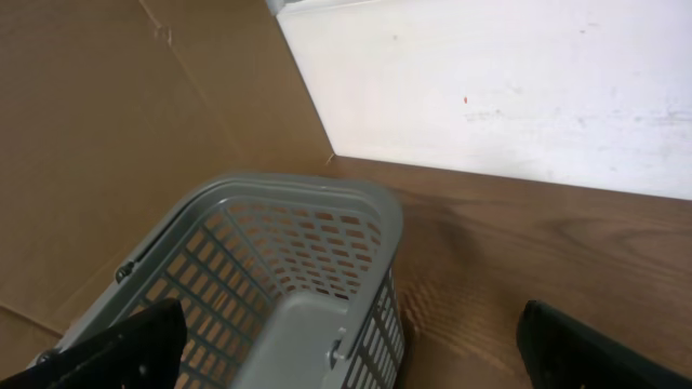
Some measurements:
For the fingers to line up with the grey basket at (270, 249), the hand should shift 0.115 m to the left.
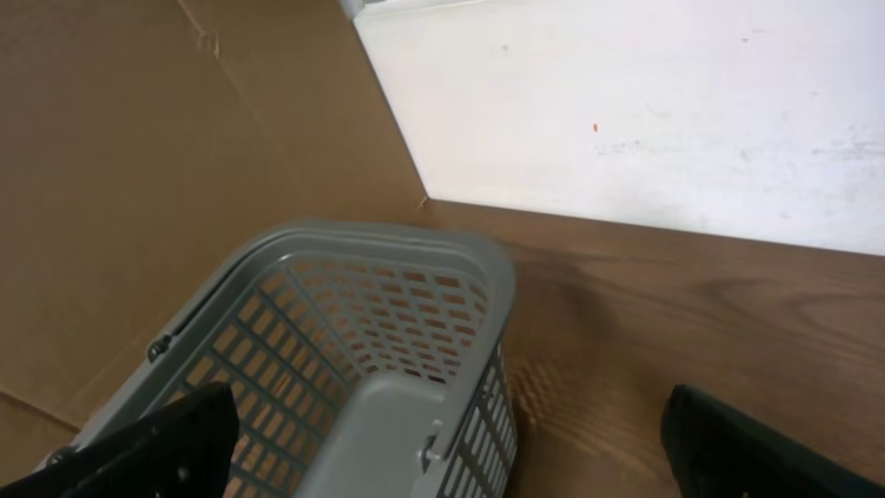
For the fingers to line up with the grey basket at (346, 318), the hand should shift 0.115 m to the left.
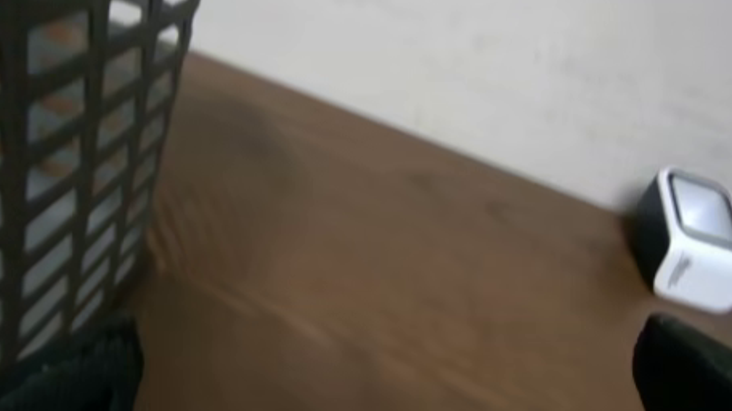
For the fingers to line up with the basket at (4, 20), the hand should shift 0.089 m to the left.
